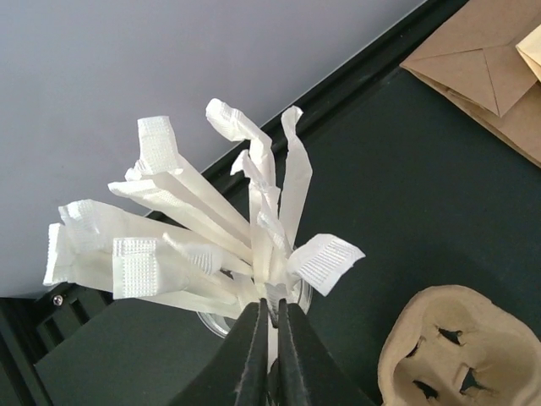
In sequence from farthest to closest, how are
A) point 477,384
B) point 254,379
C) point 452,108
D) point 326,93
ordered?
point 326,93 → point 452,108 → point 477,384 → point 254,379

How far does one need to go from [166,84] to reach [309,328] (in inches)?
9.28

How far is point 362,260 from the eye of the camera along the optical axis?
0.301 metres

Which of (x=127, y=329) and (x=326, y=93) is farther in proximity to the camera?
(x=326, y=93)

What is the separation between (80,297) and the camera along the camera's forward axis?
329mm

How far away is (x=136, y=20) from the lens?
202mm

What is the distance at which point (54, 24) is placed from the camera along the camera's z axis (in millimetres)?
175

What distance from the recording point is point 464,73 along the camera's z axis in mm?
331

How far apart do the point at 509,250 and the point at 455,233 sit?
48 mm

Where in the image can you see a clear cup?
(213,322)

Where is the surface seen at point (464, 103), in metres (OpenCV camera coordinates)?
(0.194, -0.101, 0.328)

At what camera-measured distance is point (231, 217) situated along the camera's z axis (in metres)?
0.129

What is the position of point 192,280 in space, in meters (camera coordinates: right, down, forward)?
(-0.027, 0.026, 0.112)

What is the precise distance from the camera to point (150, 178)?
0.098 metres

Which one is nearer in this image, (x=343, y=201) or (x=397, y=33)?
(x=343, y=201)

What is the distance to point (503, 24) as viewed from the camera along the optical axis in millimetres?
344

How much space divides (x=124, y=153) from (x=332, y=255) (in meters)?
0.250
